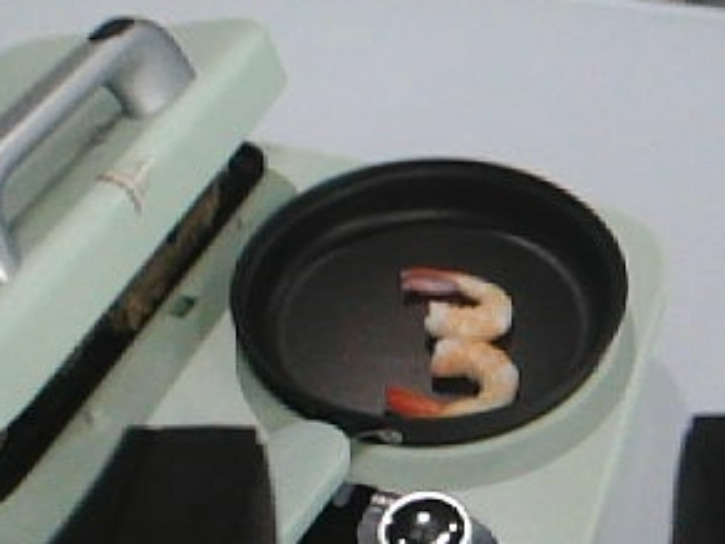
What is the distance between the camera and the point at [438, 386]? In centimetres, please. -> That's 49 cm.
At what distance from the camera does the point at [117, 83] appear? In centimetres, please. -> The camera is 50 cm from the point at [117, 83].
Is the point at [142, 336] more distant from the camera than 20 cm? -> yep
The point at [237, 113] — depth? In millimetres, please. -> 534 mm.
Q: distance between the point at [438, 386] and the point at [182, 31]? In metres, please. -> Close to 0.22 m.
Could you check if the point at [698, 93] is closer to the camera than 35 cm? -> nope
